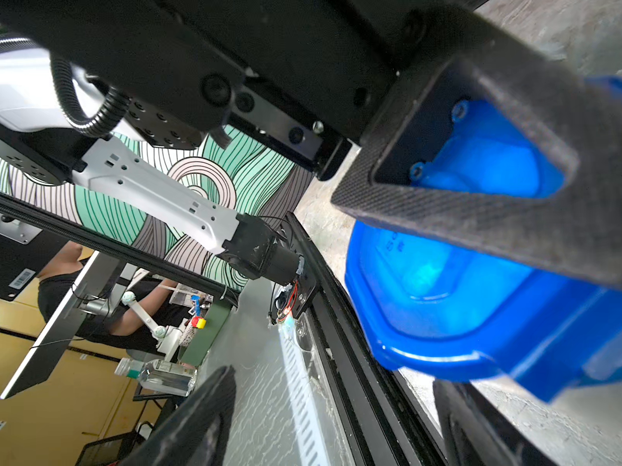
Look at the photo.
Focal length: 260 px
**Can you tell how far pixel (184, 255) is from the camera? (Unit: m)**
0.752 m

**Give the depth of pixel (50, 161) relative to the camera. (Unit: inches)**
12.5 in

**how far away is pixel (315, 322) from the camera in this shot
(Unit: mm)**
381 mm

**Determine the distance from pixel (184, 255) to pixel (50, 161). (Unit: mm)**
456 mm

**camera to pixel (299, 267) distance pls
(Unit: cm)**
47.7 cm

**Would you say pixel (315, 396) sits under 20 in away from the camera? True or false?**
true

